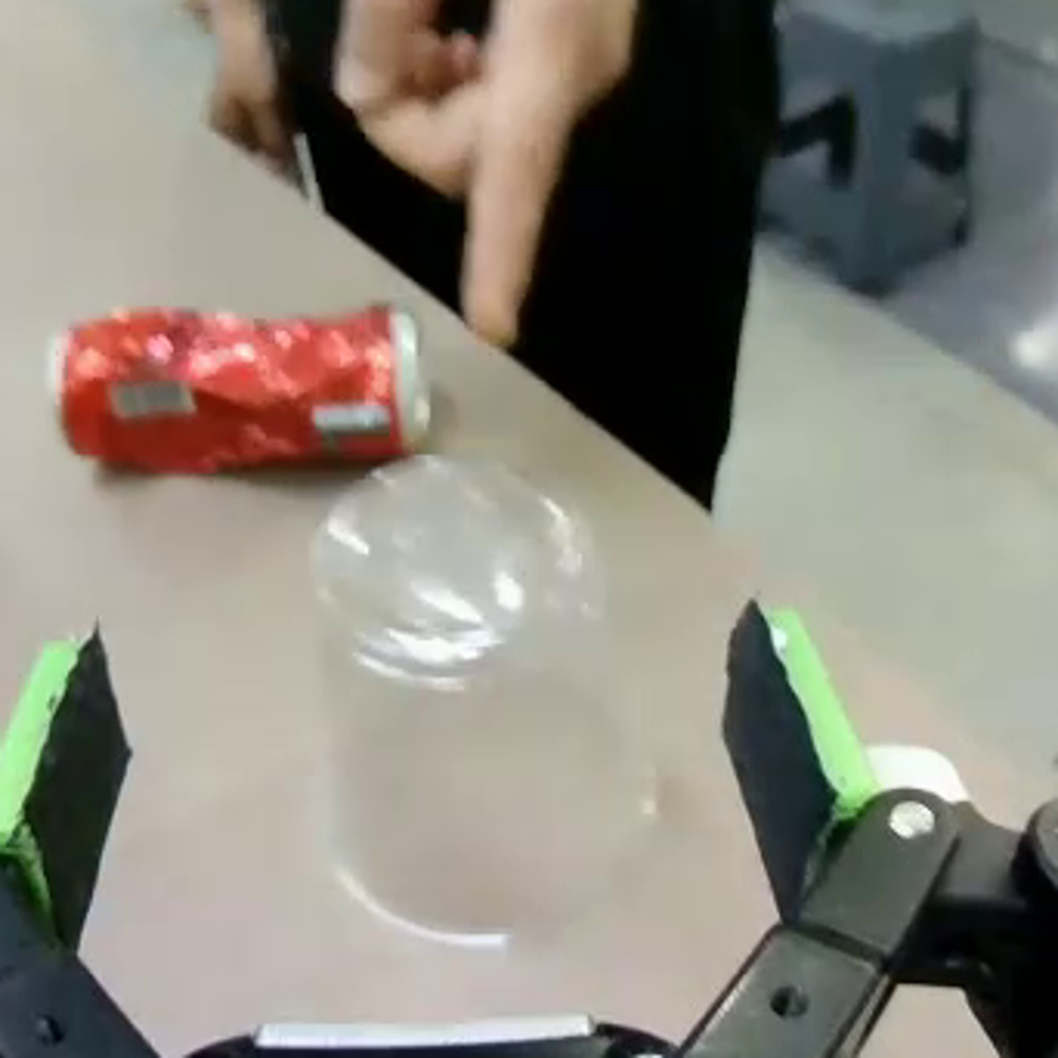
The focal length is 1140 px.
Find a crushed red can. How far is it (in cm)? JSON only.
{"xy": [162, 391], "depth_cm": 37.9}
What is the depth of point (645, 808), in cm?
27.5
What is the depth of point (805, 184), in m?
1.924
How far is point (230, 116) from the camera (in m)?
0.814
